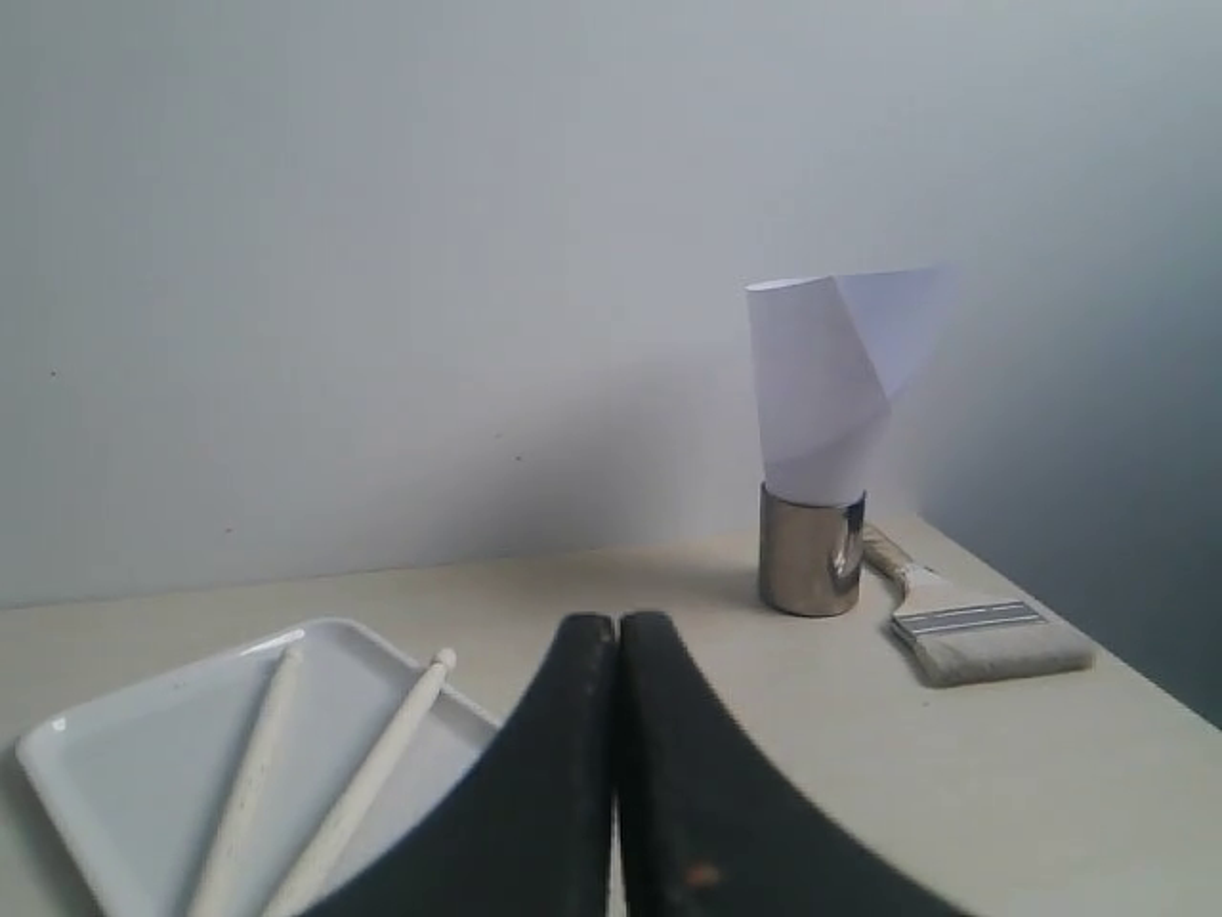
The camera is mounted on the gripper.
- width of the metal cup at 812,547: 6.8 cm
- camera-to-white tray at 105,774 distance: 48.1 cm
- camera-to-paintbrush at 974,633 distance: 58.0 cm
